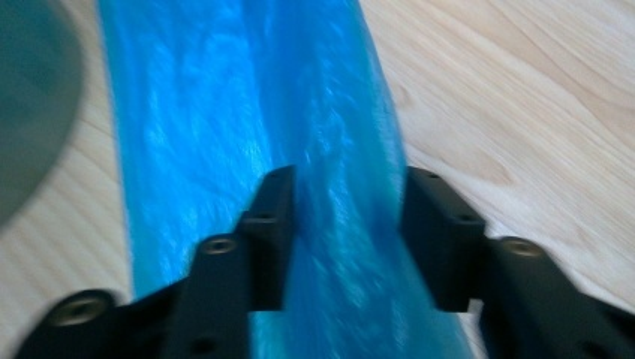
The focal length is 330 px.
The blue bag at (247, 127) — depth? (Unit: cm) Approximately 11 cm
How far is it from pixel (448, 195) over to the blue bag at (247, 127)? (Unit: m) Approximately 0.07 m
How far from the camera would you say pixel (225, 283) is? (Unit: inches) Approximately 2 in
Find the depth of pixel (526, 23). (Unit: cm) Approximately 15 cm
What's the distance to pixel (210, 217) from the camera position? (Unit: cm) Approximately 10 cm
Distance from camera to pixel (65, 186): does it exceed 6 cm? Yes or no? Yes
